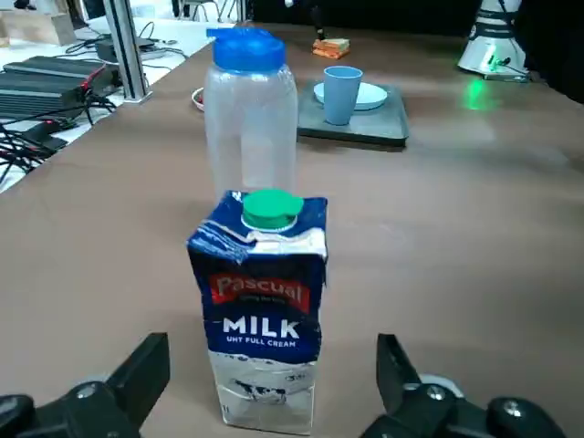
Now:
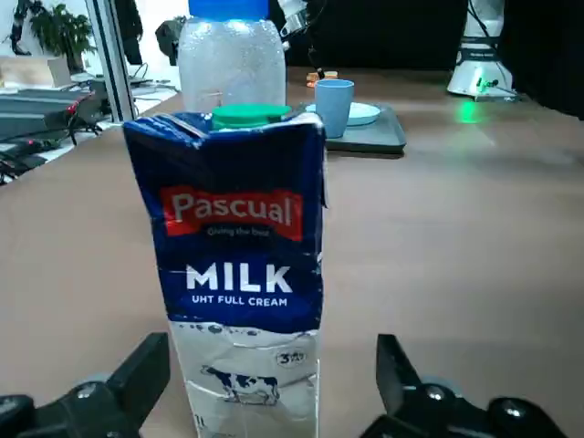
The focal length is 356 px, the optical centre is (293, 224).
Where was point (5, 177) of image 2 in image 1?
[29, 161]
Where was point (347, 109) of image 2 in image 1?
[354, 96]
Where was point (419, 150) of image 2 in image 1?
[421, 141]
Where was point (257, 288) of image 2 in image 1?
[274, 334]
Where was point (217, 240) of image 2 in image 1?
[247, 303]
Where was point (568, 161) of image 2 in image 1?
[561, 161]
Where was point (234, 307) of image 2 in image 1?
[257, 346]
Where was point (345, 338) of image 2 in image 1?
[338, 338]
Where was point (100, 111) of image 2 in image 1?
[112, 84]
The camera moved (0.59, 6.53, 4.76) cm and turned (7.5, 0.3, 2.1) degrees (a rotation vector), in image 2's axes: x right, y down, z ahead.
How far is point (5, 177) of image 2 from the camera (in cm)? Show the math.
Same point in image 1: (29, 161)
Lens distortion: small
Corrected for the turn = (29, 161) rotated by (-7.5, -0.3, -2.1) degrees = (28, 218)
Shift in y = 218 - 177 = 41 px
Pixels from centre = 218 - 224 = -6 px
Depth = (focal length * move down - pixels from centre * move ahead) / shift = (356 * 6.53 - (-6) * 4.76) / 41 = (2324.68 - (-28.56)) / 41 = 2353.24 / 41 = 57.4 cm
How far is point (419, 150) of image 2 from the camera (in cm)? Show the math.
Same point in image 1: (421, 141)
Lens distortion: small
Corrected for the turn = (421, 141) rotated by (-7.5, -0.3, -2.1) degrees = (414, 185)
Shift in y = 185 - 150 = 35 px
Pixels from centre = 185 - 224 = -39 px
Depth = (focal length * move down - pixels from centre * move ahead) / shift = (356 * 6.53 - (-39) * 4.76) / 35 = (2324.68 - (-185.64)) / 35 = 2510.32 / 35 = 71.7 cm
